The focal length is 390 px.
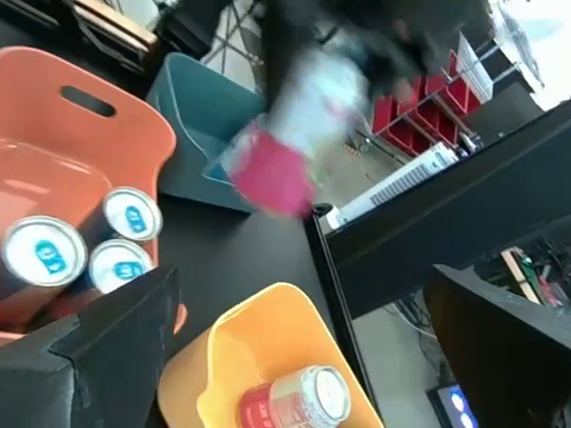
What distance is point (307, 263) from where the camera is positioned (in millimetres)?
748

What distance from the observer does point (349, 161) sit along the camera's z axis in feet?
12.27

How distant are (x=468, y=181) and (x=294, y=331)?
1.19m

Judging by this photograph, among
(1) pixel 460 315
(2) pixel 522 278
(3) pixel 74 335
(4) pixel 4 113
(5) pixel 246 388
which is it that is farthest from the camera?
(2) pixel 522 278

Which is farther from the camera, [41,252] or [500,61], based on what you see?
[500,61]

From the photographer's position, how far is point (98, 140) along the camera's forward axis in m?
0.43

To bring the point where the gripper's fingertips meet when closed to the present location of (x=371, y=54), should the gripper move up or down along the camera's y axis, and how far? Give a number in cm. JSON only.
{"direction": "up", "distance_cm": 13.0}

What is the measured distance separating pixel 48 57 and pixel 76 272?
22.7cm

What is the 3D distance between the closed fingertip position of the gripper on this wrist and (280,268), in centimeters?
56.9

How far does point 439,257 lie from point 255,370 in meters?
1.25

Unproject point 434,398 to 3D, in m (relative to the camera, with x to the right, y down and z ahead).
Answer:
(0.934, 1.163, 2.477)

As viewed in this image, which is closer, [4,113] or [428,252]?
[4,113]

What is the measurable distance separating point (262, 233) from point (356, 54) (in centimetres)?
45.4

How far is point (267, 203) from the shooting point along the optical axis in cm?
29.5

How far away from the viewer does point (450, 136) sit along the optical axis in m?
4.25

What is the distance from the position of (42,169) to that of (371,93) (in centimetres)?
36.0

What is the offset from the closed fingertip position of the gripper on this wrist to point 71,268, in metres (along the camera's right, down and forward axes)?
(-0.149, 0.018, 0.145)

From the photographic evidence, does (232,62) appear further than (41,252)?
Yes

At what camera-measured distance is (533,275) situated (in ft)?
9.45

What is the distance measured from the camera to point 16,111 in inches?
14.75

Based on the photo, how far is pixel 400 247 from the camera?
61.37 inches

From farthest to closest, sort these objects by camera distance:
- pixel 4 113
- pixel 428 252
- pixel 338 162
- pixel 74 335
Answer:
pixel 338 162
pixel 428 252
pixel 4 113
pixel 74 335

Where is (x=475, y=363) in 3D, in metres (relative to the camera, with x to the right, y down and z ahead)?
(0.042, 0.033, 0.087)

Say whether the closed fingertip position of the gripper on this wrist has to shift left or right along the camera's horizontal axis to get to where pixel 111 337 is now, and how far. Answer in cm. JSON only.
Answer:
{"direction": "left", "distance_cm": 3.5}

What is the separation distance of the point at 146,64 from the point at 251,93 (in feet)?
0.59

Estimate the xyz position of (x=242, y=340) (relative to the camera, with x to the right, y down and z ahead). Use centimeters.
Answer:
(-5.7, 16.4, 49.7)

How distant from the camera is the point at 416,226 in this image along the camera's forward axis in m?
1.50
